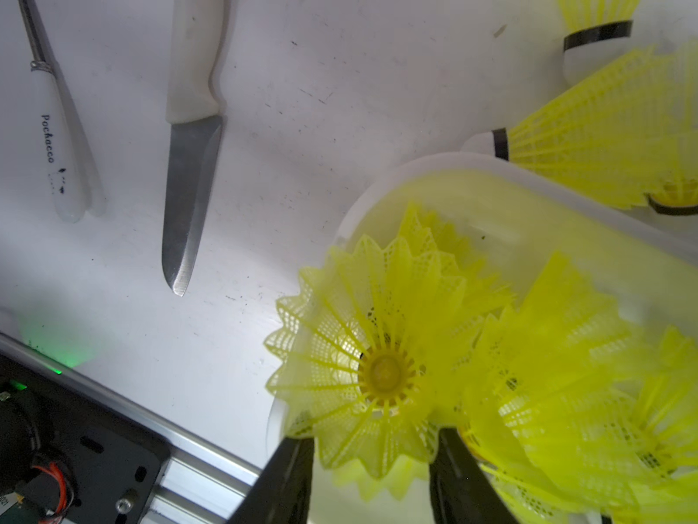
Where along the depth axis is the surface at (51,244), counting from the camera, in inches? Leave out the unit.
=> 7.4
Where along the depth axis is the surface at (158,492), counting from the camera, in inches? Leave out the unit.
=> 8.1
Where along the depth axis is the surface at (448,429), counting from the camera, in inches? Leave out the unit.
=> 3.3
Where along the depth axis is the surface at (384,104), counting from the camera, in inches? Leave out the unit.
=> 6.3
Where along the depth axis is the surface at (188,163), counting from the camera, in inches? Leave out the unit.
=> 6.8
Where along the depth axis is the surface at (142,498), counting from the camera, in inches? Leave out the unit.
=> 7.6
